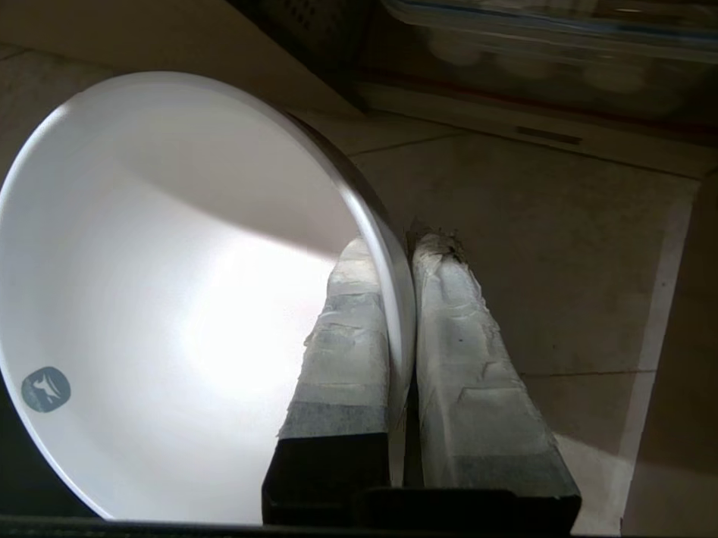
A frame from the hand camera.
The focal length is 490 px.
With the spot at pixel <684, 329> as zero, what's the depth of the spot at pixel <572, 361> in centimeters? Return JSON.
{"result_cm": 12.9}
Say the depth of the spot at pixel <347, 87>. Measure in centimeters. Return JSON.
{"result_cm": 57.4}
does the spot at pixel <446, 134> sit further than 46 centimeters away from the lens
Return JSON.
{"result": true}
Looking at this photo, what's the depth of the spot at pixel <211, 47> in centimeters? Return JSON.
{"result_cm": 50.0}
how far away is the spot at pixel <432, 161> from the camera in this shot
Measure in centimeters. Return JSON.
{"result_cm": 66.7}
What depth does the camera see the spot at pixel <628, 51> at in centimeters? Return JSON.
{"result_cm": 34.1}
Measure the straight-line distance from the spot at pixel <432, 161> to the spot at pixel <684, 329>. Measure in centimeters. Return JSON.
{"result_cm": 35.6}
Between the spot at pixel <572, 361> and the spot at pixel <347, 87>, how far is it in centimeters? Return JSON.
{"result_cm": 43.0}
